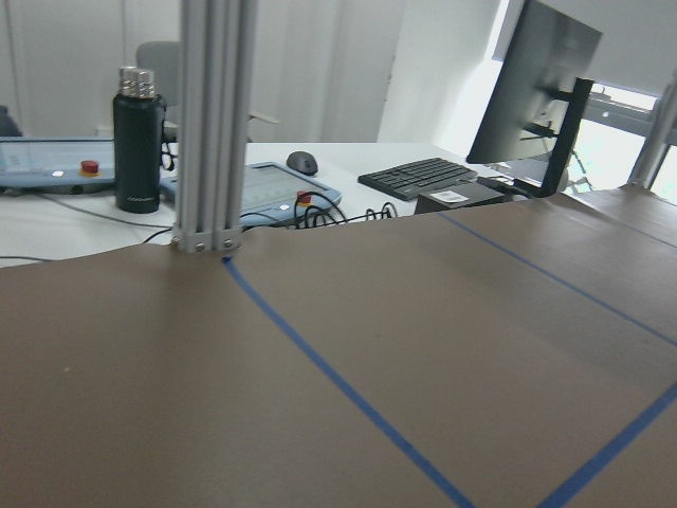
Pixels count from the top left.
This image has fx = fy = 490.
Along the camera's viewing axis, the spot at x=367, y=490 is 30.3 cm out.
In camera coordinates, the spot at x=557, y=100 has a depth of 114.9 cm.
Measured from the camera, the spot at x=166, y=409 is 32.8 cm away.
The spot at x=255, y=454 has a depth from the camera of 31.0 cm.
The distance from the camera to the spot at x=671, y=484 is 36.1 cm.
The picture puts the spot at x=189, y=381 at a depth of 35.5 cm.
